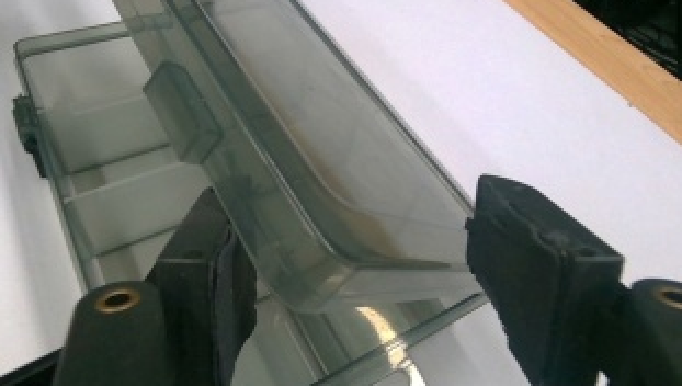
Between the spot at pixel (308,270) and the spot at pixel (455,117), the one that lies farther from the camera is the spot at pixel (455,117).
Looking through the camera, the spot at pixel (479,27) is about 34.6 centimetres away.
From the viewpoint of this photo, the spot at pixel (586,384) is 7.8 centimetres away.
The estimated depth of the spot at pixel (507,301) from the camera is 8.9 centimetres.
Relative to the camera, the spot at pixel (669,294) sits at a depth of 6.9 centimetres.
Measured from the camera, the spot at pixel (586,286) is 7.2 centimetres away.
